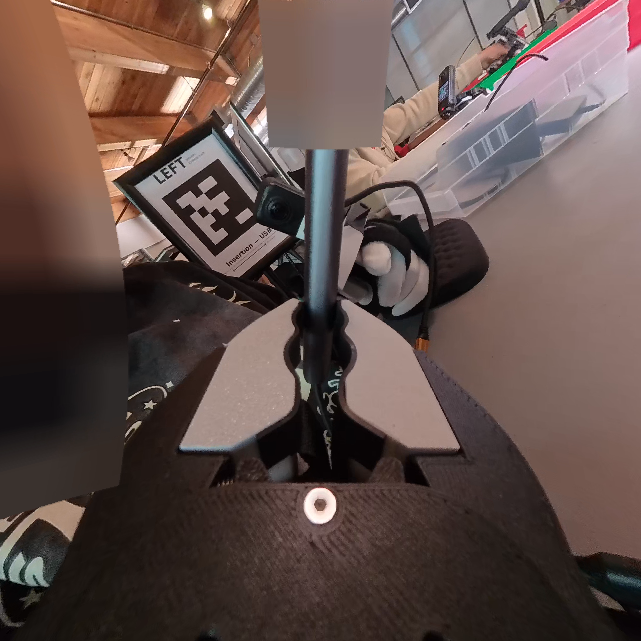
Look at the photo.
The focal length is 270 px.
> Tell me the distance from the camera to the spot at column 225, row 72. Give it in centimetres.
414.4 centimetres
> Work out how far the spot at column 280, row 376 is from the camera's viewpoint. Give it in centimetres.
8.3 centimetres
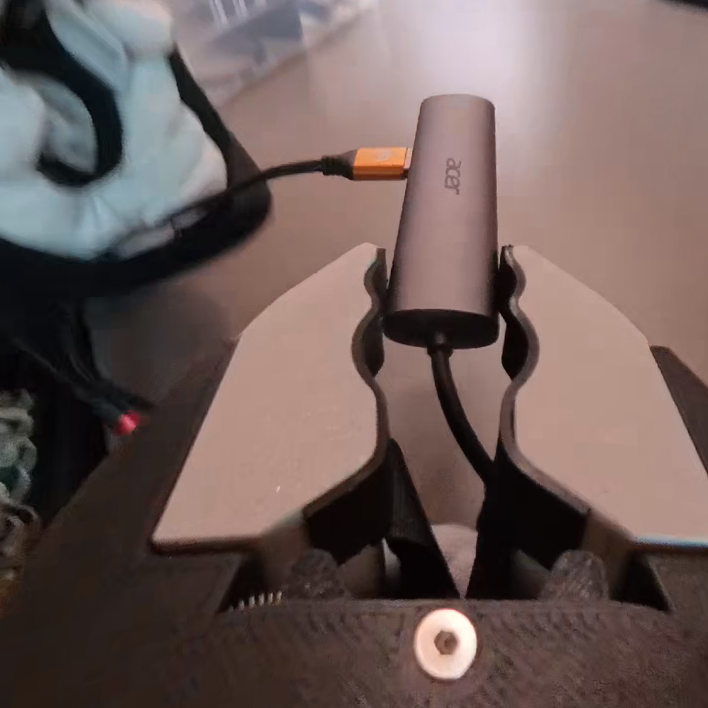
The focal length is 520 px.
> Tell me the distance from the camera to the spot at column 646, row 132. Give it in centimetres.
30.6 centimetres
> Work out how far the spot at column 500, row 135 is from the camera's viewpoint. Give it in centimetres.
33.5 centimetres
